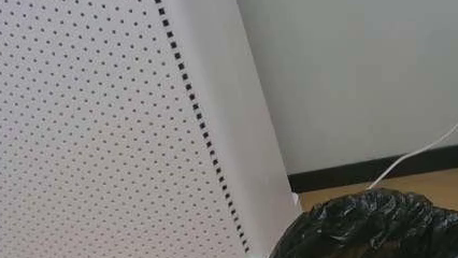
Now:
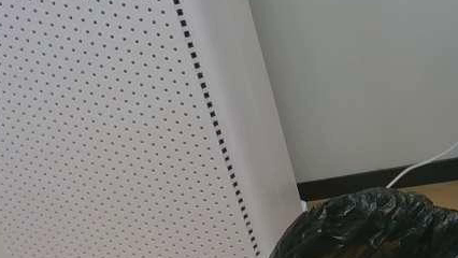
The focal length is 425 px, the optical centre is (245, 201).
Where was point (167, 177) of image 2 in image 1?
[151, 173]
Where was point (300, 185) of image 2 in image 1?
[291, 177]
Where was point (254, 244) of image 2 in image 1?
[243, 240]
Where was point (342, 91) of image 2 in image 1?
[333, 80]
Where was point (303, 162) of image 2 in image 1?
[294, 154]
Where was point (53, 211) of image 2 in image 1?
[36, 210]
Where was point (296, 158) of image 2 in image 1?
[287, 149]
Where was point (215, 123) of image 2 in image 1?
[199, 115]
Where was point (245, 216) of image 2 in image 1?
[233, 211]
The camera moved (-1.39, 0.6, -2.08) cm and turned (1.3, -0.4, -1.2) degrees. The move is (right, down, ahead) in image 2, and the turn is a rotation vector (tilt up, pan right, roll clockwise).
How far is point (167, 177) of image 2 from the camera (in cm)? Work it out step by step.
Match in image 1: (151, 173)
Lens distortion: small
Corrected for the turn = (151, 173) rotated by (-1.3, 0.4, 1.2) degrees = (155, 181)
Disparity in x = 155 - 167 = -12 px
Pixels from centre = 155 - 245 = -90 px
Depth = (focal length * move right - pixels from centre * move ahead) / disparity = (425 * (-1.39) - (-90) * (-2.08)) / (-12) = (-590.75 - 187.2) / (-12) = -777.95 / (-12) = 64.8 cm
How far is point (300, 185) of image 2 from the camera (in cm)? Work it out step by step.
Match in image 1: (291, 177)
Lens distortion: small
Corrected for the turn = (291, 177) rotated by (-1.3, 0.4, 1.2) degrees = (294, 188)
Disparity in x = 294 - 300 = -6 px, too small to triangulate
Depth by eye ~ 118.2 cm
